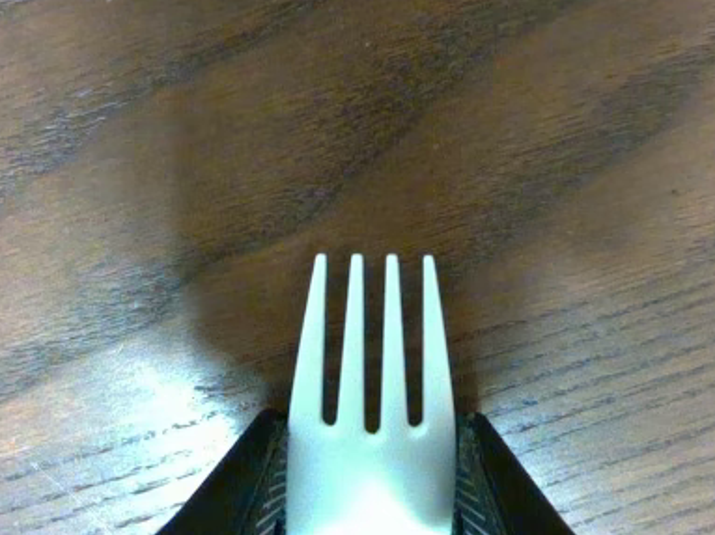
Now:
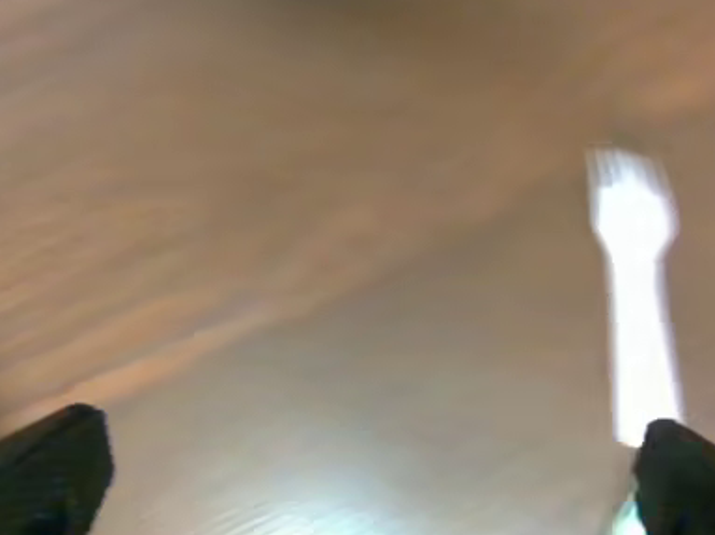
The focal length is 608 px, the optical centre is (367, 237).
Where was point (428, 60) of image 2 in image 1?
out of view
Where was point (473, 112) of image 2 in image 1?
out of view
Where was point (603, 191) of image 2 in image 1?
out of view
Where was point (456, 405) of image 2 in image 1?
out of view
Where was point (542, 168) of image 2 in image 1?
out of view
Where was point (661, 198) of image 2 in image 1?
out of view
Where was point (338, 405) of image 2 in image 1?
out of view
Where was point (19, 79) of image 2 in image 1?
out of view
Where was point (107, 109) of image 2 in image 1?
out of view
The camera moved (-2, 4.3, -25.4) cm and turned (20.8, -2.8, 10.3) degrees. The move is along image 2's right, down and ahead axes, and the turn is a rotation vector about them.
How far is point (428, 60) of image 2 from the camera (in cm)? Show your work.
Match in image 1: out of view, so can't triangulate
Estimated depth ≈ 34.1 cm
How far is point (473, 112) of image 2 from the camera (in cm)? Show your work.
Match in image 1: out of view, so can't triangulate
Estimated depth ≈ 33.8 cm
